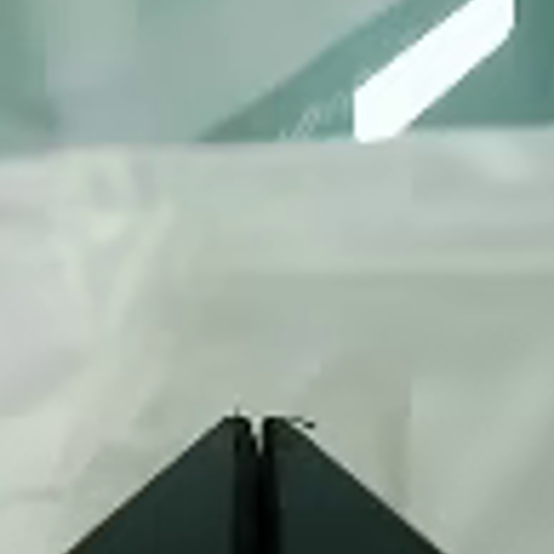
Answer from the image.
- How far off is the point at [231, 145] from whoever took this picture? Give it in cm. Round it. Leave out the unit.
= 41
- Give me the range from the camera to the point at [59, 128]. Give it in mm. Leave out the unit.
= 344
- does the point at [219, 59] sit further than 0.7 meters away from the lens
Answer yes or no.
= No
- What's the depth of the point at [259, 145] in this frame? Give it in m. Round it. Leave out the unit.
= 0.42
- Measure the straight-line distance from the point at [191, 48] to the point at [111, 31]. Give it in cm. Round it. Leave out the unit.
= 4
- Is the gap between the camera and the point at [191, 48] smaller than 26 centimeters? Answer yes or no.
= No
